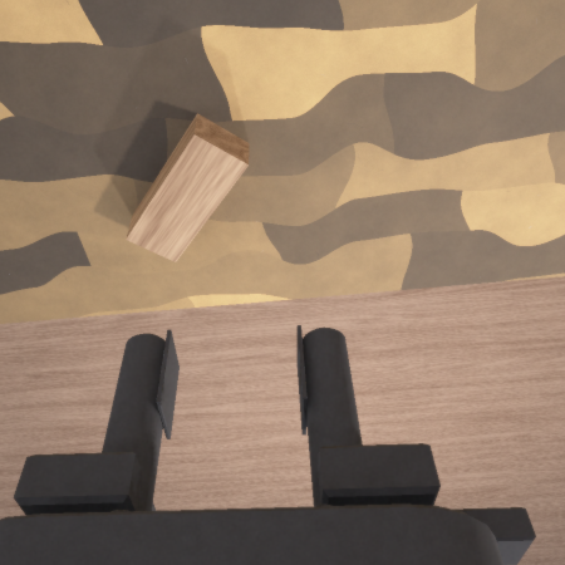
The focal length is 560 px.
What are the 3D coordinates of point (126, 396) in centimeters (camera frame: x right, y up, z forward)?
(-3.5, -2.5, 12.4)

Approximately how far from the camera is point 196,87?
0.405 m

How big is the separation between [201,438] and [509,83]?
5.553ft

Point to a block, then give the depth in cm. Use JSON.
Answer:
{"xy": [188, 188], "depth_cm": 42.8}

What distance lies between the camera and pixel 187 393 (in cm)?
171.8

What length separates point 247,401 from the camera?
175.7cm

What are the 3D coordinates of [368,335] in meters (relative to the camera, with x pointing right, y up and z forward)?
(0.238, -0.148, 1.561)

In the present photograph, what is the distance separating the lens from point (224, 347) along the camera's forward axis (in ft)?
5.154

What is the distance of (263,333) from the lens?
5.041 feet

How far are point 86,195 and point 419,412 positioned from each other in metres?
1.580

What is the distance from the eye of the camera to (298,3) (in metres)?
0.368

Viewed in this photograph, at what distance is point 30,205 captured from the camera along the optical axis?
471mm

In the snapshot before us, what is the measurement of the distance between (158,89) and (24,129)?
4.45 inches

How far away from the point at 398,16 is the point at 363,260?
222 millimetres

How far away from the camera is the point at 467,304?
1.489 meters
